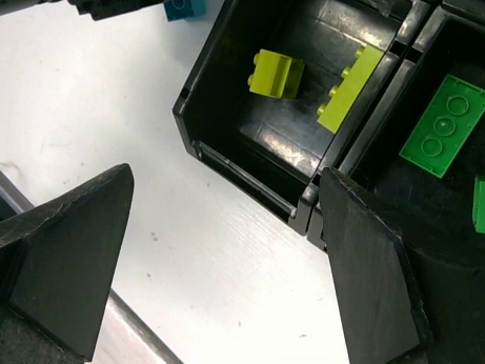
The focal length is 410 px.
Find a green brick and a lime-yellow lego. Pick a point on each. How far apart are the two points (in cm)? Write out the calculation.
Green brick: at (458, 105), depth ≈ 27.3 cm
Lime-yellow lego: at (343, 95), depth ≈ 28.4 cm
Gap in the image plane ≈ 7.4 cm
Depth gap = 28.4 − 27.3 = 1.1 cm
Total distance = √(gap in the image plane² + depth gap²) = √(7.4² + 1.1²) = 7.5 cm
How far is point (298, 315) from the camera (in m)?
0.337
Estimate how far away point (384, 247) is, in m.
0.082
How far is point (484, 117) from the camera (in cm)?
27.4
